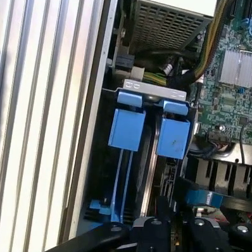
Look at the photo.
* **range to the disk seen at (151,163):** 18cm.
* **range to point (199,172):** 24cm.
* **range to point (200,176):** 24cm.
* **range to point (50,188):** 34cm.
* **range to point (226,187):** 24cm.
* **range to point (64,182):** 34cm.
